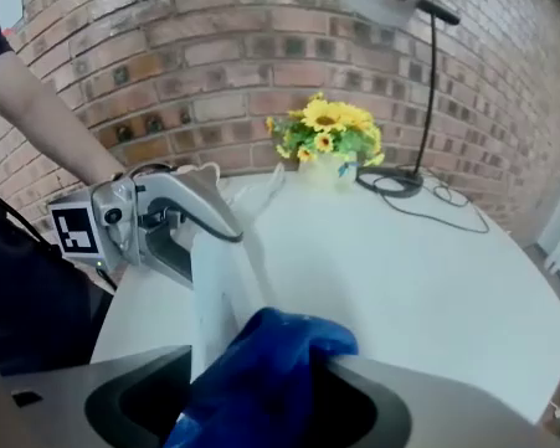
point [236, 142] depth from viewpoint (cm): 42
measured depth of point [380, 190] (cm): 39
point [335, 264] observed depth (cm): 23
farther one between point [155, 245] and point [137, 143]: point [137, 143]
